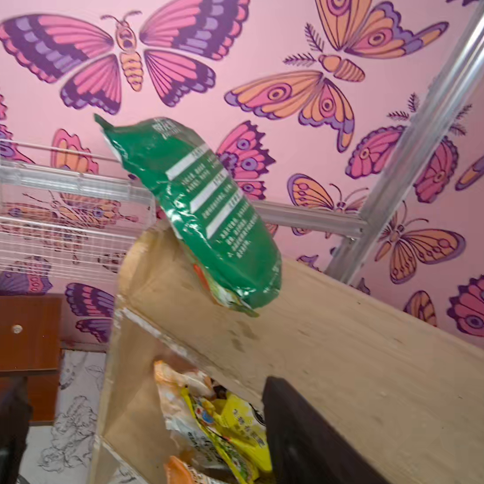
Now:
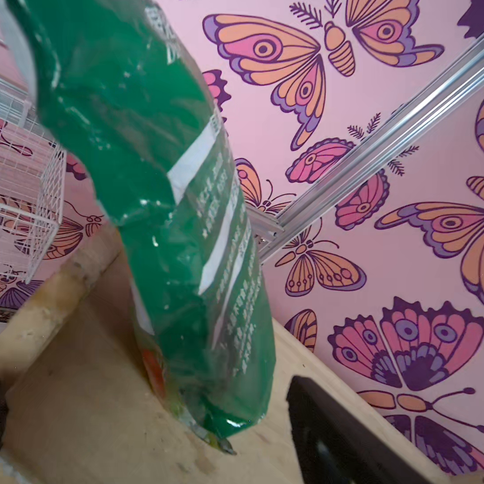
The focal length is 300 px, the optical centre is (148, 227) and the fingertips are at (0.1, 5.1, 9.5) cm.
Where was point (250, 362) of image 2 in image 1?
[245, 255]
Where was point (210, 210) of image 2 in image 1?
[192, 183]
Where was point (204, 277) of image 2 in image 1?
[191, 206]
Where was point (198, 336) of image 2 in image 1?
[196, 236]
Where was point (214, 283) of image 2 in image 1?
[200, 210]
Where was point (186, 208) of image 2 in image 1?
[176, 182]
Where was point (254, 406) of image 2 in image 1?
[255, 282]
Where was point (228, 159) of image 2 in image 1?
[211, 165]
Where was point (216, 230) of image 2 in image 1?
[198, 190]
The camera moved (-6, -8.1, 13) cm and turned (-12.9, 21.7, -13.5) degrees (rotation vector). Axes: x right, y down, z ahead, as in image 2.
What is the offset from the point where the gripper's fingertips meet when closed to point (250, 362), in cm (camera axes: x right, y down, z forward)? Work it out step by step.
In image 1: (245, 255)
Lens distortion: small
Without the rotation = (245, 255) rotated by (12.9, -21.7, 13.5) degrees = (128, 195)
Disparity in y = 195 − 362 = -167 px
Pixels from centre = 195 − 227 = -32 px
Depth = (focal length × move down − pixels from centre × move ahead) ÷ disparity = (300 × (-8.1) − (-32) × 13) ÷ (-167) = (-2430 − (-416)) ÷ (-167) = -2014 ÷ (-167) = 12.1 cm
Right of the camera ≈ 4.1 cm
Down from the camera ≈ 5.0 cm
Offset = (right, down, depth) − fingertips = (4.1, 5.0, 12.1) − (0.1, 5.1, 9.5) = (4.0, -0.1, 2.6) cm
Between the fingers? no
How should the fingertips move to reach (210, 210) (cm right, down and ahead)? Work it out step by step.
In image 1: (192, 183)
Lens distortion: small
Without the rotation = (192, 183) rotated by (12.9, -21.7, 13.5) degrees = (95, 108)
Disparity in x = 95 − 210 = -115 px
Pixels from centre = 95 − 148 = -53 px
Depth = (focal length × move right − pixels from centre × move ahead) ÷ disparity = (300 × (-6) − (-53) × 13) ÷ (-115) = (-1800 − (-689)) ÷ (-115) = -1111 ÷ (-115) = 9.7 cm
Right of the camera = (x − centre x) × depth ÷ focal length = (210 − 148) × 9.7 ÷ 300 = 2.0 cm
Down from the camera = (y − centre y) × depth ÷ focal length = (210 − 227) × 9.7 ÷ 300 = -0.5 cm
Offset = (right, down, depth) − fingertips = (2.0, -0.5, 9.7) − (0.1, 5.1, 9.5) = (1.9, -5.6, 0.2) cm
Between the fingers? no
